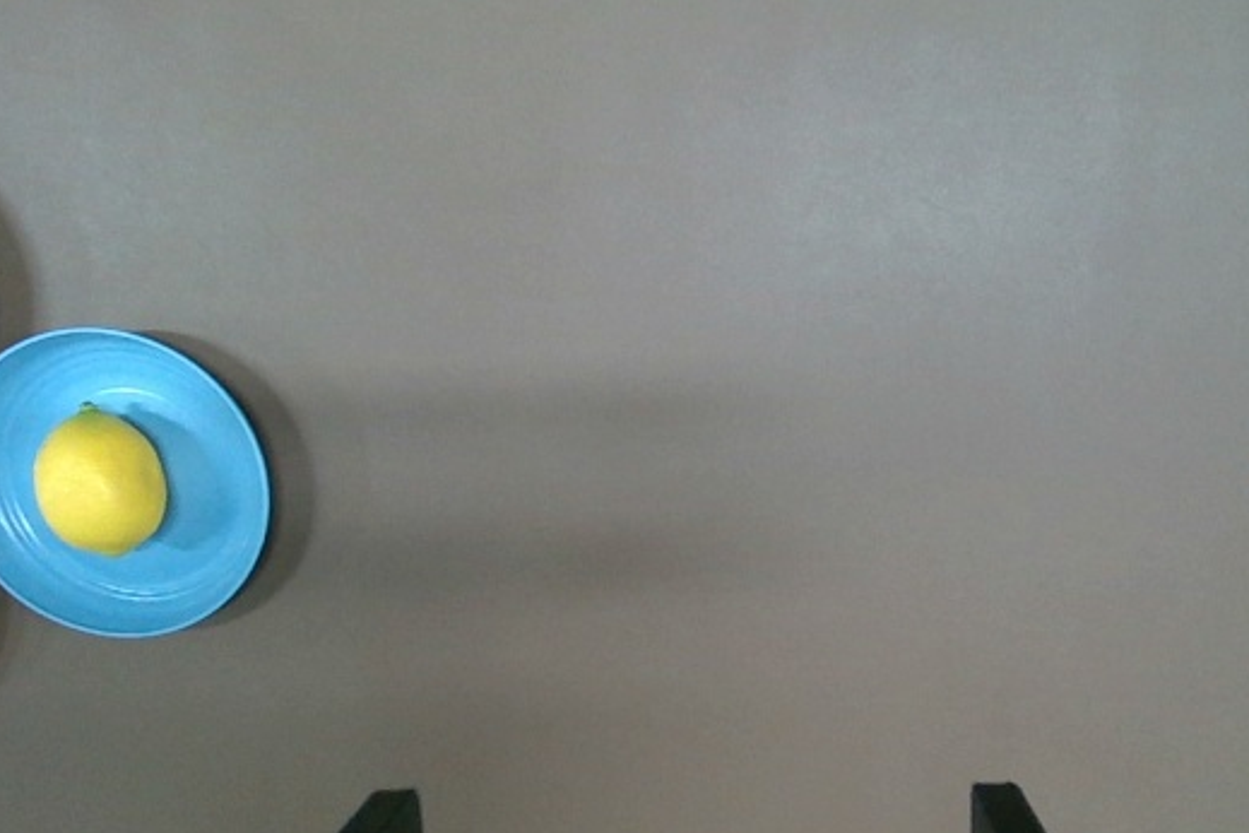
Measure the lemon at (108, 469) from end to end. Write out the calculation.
Actual size ≈ 7.8 cm
Edges: (71, 545), (131, 424)
Apparent size = √((131 - 71)² + (545 - 424)²) = 135 px
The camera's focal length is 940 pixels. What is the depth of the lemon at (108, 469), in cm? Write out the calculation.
Distance from the camera = focal length · actual size / apparent size = 940 · 7.8 / 135 = 54.3 cm
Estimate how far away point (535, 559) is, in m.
0.608
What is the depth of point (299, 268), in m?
0.573
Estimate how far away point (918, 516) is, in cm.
60.3
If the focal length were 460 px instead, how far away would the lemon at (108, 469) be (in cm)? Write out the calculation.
Distance from the camera = focal length · actual size / apparent size = 460 · 7.8 / 135 = 26.6 cm
